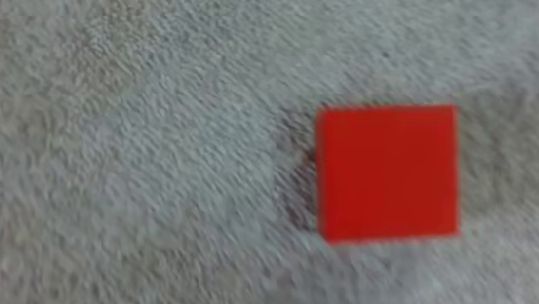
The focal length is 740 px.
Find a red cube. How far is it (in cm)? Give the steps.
Location: (388, 158)
Endpoints: (318, 175), (456, 171)
Size in the image = √((456 − 318)² + (175 − 171)²) = 138 px
Actual size ≈ 3.7 cm
Distance from the camera = focal length × actual size ÷ size in the image = 740 × 3.7 ÷ 138 = 19.8 cm
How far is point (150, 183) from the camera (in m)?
0.228
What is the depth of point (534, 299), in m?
0.246
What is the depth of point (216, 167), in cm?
23.1
